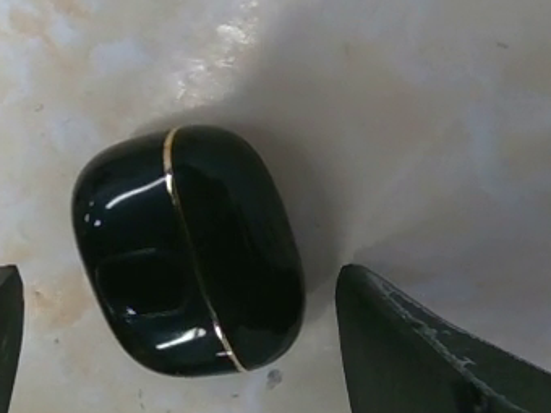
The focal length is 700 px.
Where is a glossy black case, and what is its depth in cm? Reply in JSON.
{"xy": [180, 221], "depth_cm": 13.3}
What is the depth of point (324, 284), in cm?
15.4
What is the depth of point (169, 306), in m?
0.14
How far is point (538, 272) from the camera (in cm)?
13.8
